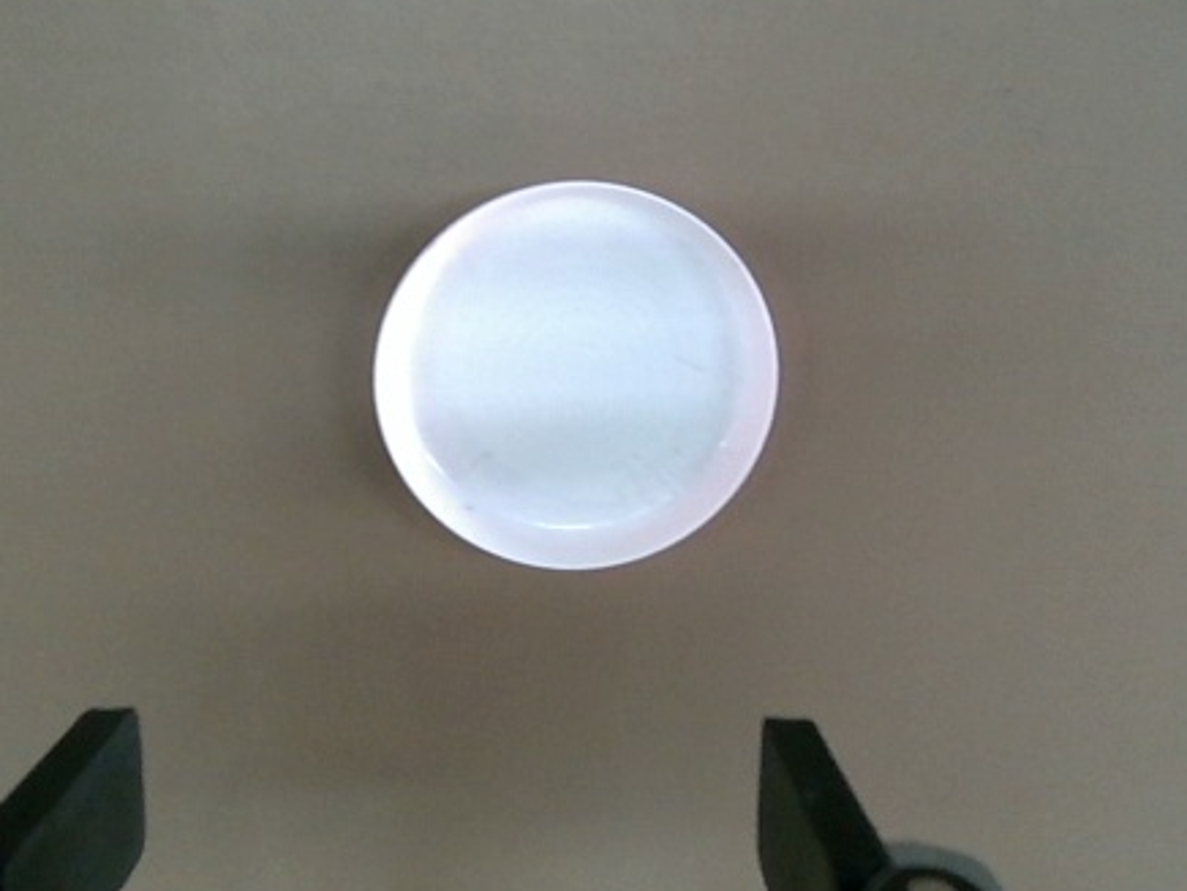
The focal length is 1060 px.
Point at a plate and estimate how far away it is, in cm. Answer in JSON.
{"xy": [573, 374], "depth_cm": 50.1}
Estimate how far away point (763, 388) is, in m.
0.492
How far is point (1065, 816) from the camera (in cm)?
57.2
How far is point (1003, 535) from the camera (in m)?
0.532
